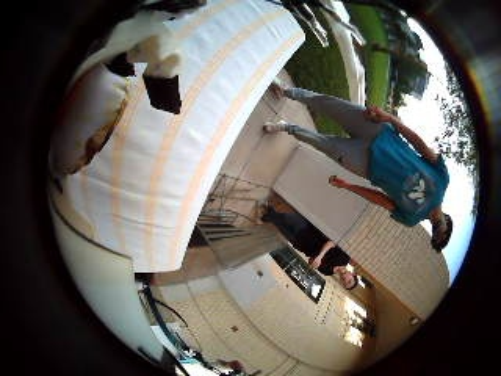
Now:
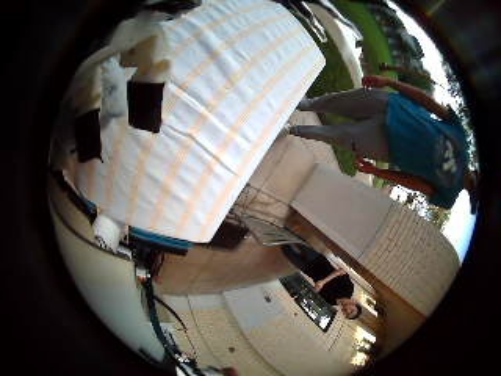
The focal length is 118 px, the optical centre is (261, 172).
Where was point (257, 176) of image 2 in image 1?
[232, 165]
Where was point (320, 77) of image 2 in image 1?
[304, 51]
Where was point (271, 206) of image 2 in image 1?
[252, 191]
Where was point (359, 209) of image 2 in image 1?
[340, 195]
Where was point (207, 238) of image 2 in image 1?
[177, 266]
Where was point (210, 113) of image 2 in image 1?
[118, 188]
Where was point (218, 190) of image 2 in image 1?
[166, 242]
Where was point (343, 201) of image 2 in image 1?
[324, 186]
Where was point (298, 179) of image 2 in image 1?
[278, 162]
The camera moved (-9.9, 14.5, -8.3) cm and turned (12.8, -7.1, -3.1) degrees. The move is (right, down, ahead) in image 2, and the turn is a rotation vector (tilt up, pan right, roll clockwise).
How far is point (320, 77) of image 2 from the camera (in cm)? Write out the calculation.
Match in image 1: (304, 51)
Lens distortion: too large to triangulate
Estimated depth ≈ 114.0 cm
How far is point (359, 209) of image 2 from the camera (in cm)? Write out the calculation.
Match in image 1: (340, 195)
Lens distortion: too large to triangulate
Estimated depth ≈ 106.0 cm
